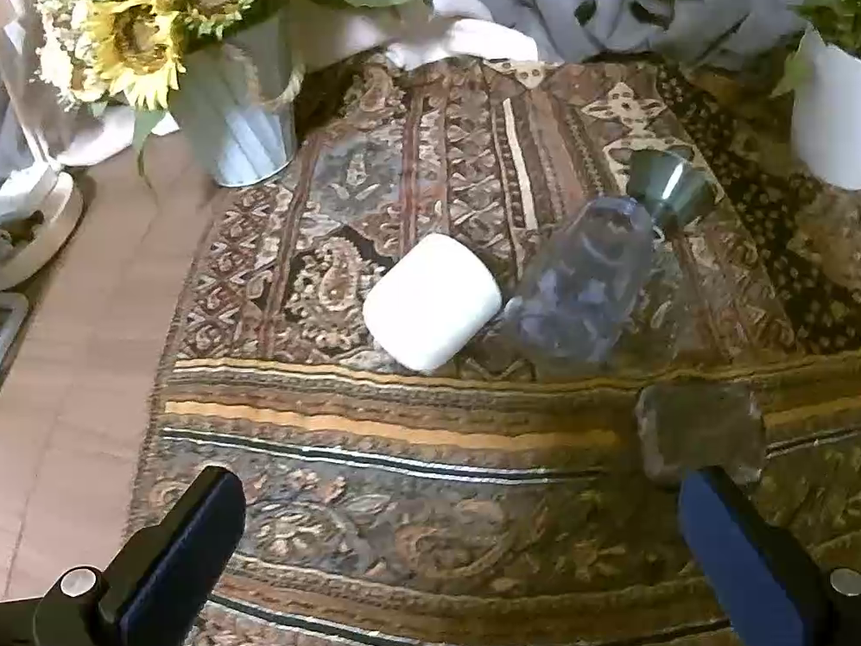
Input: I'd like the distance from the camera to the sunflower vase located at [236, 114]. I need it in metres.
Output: 0.419 m
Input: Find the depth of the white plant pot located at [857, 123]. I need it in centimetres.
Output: 37.3 cm
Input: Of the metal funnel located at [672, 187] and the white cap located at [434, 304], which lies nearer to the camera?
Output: the white cap
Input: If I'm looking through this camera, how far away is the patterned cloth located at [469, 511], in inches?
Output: 11.4 in
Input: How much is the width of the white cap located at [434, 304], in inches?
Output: 3.2 in
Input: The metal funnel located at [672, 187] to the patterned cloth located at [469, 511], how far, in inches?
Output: 10.8 in
